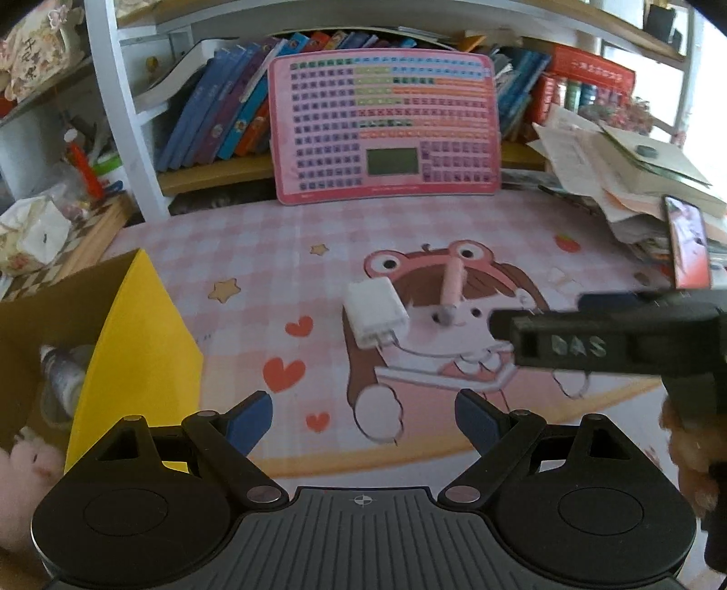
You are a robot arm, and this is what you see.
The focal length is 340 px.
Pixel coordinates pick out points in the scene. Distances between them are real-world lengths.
[INFO] direct distance point x=631, y=357–point x=430, y=230: 32 centimetres
[INFO] depth of point x=430, y=119: 40 centimetres
[INFO] point x=166, y=274 camera distance: 35 centimetres
[INFO] point x=370, y=163 depth from viewpoint: 42 centimetres
[INFO] point x=408, y=85 depth value: 38 centimetres
[INFO] farther item, point x=430, y=230 vs point x=631, y=357: Point x=430, y=230
[INFO] point x=172, y=87 depth (from camera): 34 centimetres
